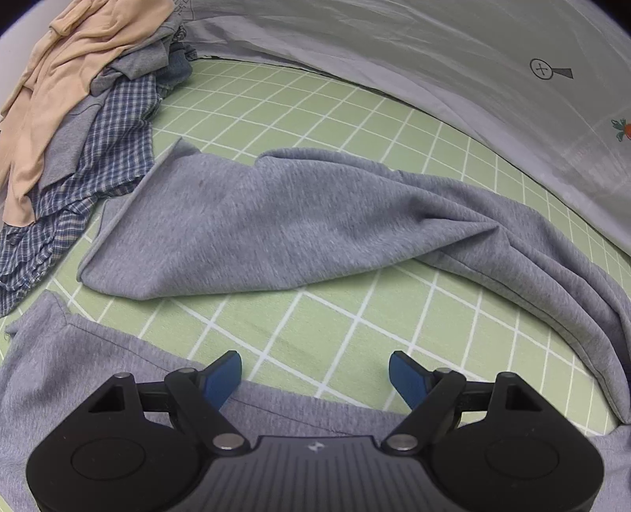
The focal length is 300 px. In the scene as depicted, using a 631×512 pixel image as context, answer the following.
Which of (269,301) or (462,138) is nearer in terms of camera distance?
(269,301)

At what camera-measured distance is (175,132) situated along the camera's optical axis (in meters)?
0.25

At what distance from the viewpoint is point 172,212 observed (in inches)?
7.74

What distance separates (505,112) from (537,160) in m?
0.07

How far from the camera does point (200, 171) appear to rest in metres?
0.21

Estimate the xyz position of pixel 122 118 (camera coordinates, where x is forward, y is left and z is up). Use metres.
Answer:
(0.218, 0.197, 0.174)

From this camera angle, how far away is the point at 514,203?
217 mm

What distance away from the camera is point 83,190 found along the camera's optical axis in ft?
0.64

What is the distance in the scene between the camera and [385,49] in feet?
0.86

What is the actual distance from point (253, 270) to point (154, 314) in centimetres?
7.3

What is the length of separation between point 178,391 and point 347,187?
153 mm

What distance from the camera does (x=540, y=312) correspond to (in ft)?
0.59

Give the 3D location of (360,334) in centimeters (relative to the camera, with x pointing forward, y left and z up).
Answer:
(17.6, -2.7, -2.8)

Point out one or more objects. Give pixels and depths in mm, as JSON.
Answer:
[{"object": "green grid mat", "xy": [300, 327], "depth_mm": 175}, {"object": "pale printed sheet", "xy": [454, 59], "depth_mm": 231}]

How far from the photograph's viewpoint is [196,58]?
355 millimetres

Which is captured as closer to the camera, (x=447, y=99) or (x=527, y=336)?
(x=527, y=336)

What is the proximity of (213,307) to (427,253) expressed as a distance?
0.479ft

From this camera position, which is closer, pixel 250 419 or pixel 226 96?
pixel 250 419
